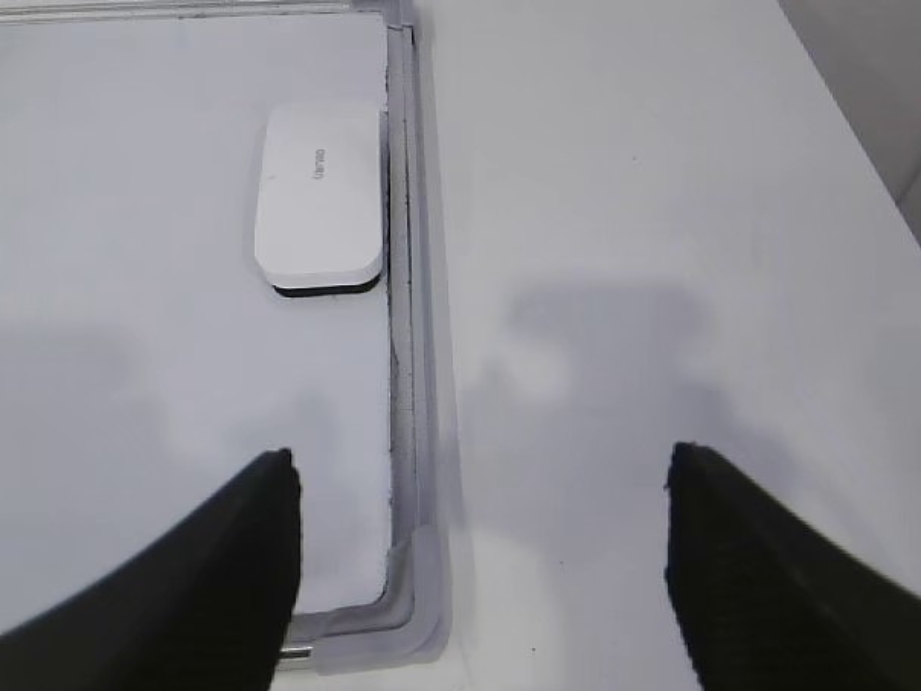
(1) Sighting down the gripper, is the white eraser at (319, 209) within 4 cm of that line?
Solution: no
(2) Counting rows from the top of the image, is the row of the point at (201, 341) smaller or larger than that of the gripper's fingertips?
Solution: smaller
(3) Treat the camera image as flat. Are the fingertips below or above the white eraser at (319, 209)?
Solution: below
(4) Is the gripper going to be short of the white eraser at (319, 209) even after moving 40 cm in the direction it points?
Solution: no
